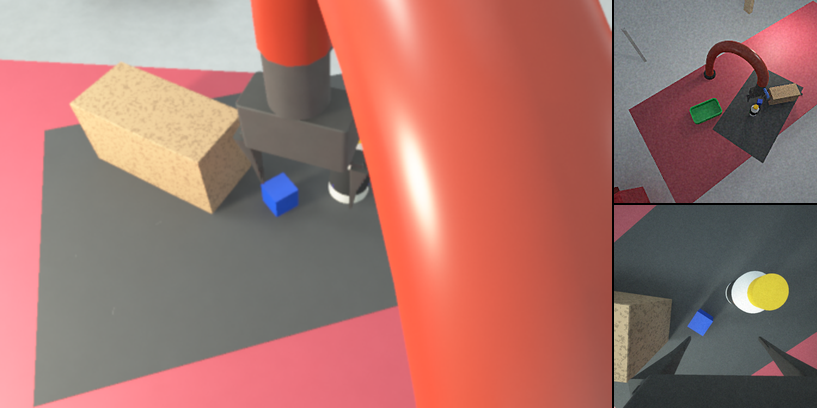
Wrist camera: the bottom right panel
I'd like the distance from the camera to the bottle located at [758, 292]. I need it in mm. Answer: It's about 80 mm away.
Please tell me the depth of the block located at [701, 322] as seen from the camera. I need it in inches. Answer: Around 6.4 in.
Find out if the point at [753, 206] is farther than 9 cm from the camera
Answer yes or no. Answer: Yes.
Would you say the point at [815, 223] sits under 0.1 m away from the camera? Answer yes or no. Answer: No.
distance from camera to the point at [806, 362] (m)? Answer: I'd say 0.210 m.
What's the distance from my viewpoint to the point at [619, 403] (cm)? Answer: Estimated at 21.6 cm.
